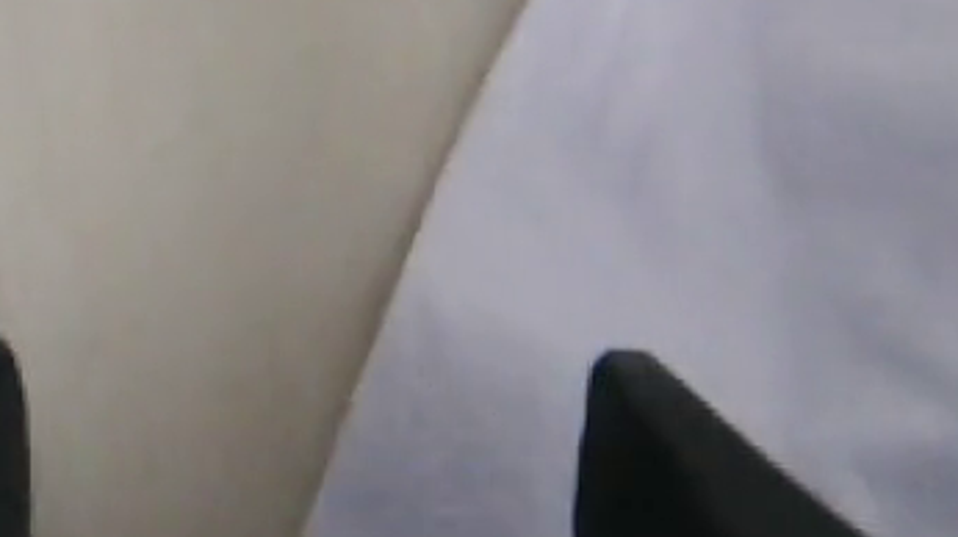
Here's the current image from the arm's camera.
<question>Do you know how far the fingertips are from the T-shirt at (820, 305)?
a: 110 millimetres
b: 75 millimetres</question>
<answer>b</answer>
